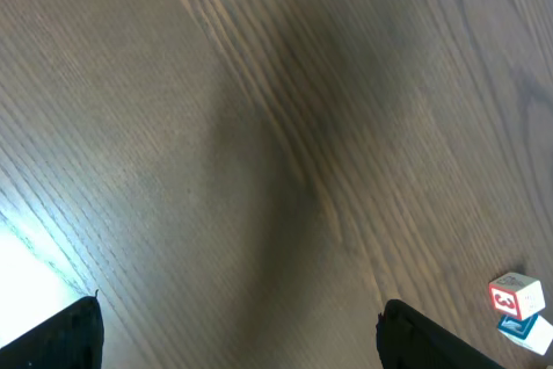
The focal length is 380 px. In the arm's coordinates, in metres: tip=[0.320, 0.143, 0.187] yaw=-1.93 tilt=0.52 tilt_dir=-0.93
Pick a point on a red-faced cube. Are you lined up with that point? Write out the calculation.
Red-faced cube: pixel (515, 289)
Spot straight below the gripper: (162, 222)
Gap right in the image ≈ 0.325 m
Gap up in the image ≈ -0.069 m
Image right, in the arm's axes = (cos(yaw), sin(yaw)) = (cos(-1.93), sin(-1.93)) = (-0.352, -0.936)
Image up, in the arm's axes = (-sin(yaw), cos(yaw)) = (0.936, -0.352)
Move = gap right × image right + gap up × image up = 0.325 × (-0.352, -0.936) + (-0.069) × (0.936, -0.352) = (-0.179, -0.280) m
Target = tip + move = (0.320, 0.143) + (-0.179, -0.280) = (0.141, -0.137) m
Length of the move = √((-0.179)² + (-0.280)²) = 0.332 m
Lined up (within 0.02 m)? 0.332 ≥ 0.02, so no
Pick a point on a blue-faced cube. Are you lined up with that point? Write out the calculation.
Blue-faced cube: pixel (531, 333)
Spot straight below the gripper: (162, 222)
Gap right in the image ≈ 0.341 m
Gap up in the image ≈ -0.111 m
Image right, in the arm's axes = (cos(yaw), sin(yaw)) = (cos(-1.93), sin(-1.93)) = (-0.352, -0.936)
Image up, in the arm's axes = (-sin(yaw), cos(yaw)) = (0.936, -0.352)
Move = gap right × image right + gap up × image up = 0.341 × (-0.352, -0.936) + (-0.111) × (0.936, -0.352) = (-0.224, -0.280) m
Target = tip + move = (0.320, 0.143) + (-0.224, -0.280) = (0.096, -0.137) m
Length of the move = √((-0.224)² + (-0.280)²) = 0.359 m
Lined up (within 0.02 m)? 0.359 ≥ 0.02, so no
